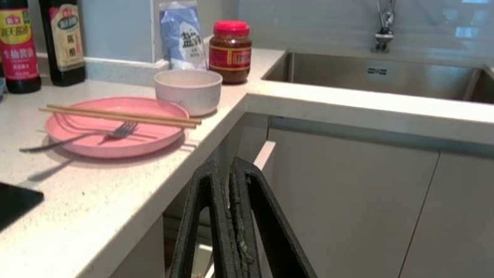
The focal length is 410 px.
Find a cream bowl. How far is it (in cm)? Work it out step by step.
Pixel: (187, 89)
Edges: (155, 93), (220, 93)
Size in pixels = 220 - 155 = 65 px
Physical size ≈ 10.8 cm
Depth = focal length * physical size / size in pixels = 410 * 10.8 / 65 = 68.1 cm
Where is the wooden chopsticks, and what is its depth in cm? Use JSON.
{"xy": [120, 116], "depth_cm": 59.5}
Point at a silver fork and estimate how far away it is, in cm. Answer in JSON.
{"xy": [77, 139], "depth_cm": 55.5}
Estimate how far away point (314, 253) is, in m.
0.95
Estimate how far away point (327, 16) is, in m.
1.25
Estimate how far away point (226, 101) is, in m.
0.77
